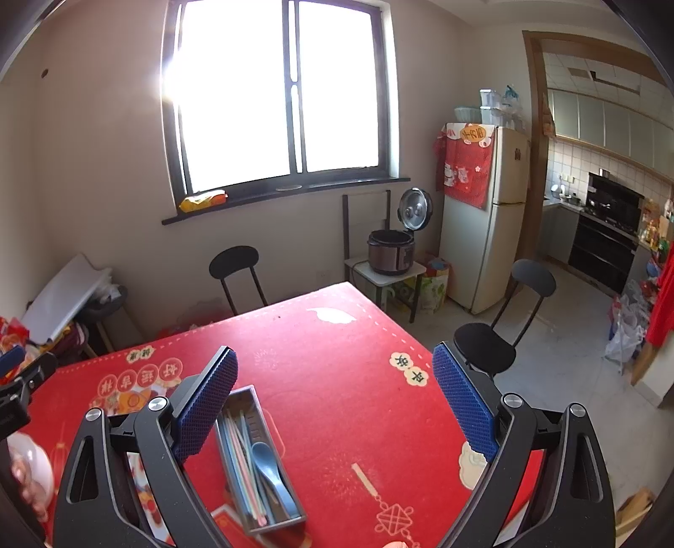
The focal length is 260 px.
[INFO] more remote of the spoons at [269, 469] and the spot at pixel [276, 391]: the spot at pixel [276, 391]
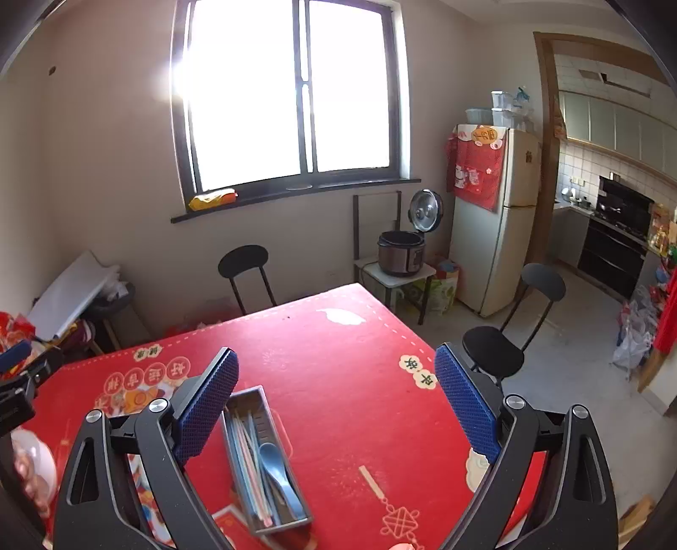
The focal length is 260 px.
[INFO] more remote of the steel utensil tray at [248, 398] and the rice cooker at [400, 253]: the rice cooker
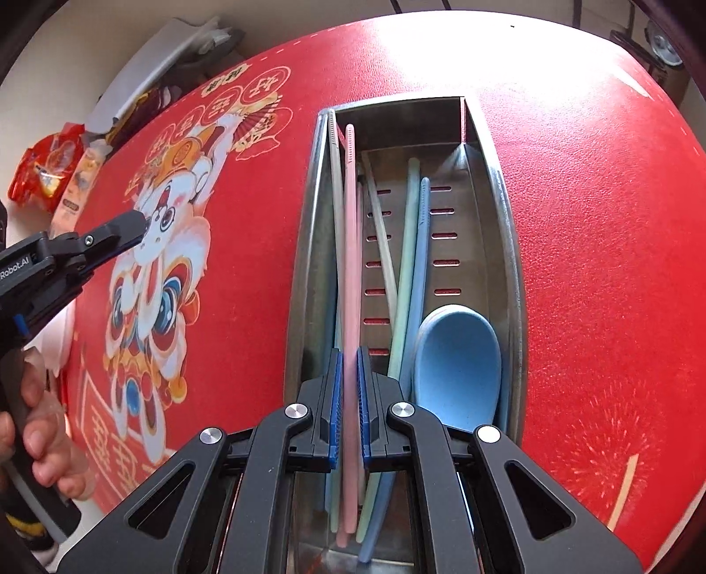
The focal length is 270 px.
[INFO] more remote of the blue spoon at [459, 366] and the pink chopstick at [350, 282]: the pink chopstick
